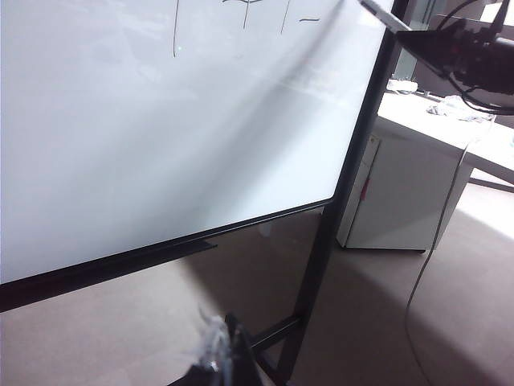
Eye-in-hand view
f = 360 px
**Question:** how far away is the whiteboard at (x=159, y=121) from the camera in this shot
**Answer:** 41.4 centimeters

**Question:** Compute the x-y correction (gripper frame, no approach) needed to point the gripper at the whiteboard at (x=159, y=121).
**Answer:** left 11.3 centimeters / down 4.9 centimeters

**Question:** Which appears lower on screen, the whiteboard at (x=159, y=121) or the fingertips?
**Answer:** the fingertips

